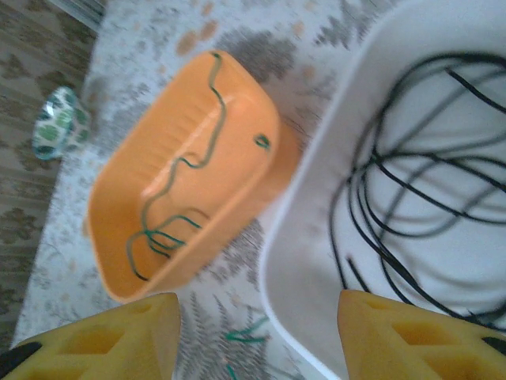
<question>Along the gripper's pointing direction, would the white plastic tray seen at <299, 280> lie beyond a 24 cm advance?</question>
<answer>No</answer>
<question>how much further forward from the fingertips to the orange plastic tray seen at <224, 194>
Report lengths in centimetres. Just the number.</question>
<answer>22.5</answer>
<question>Left or right of the claw is the orange plastic tray seen at <224, 194>?</question>
<answer>left</answer>
<question>For alignment with the white plastic tray seen at <299, 280>, what lateral step should the arm take in centimetres? Just the number. Positive means right.</question>
<answer>3.3</answer>
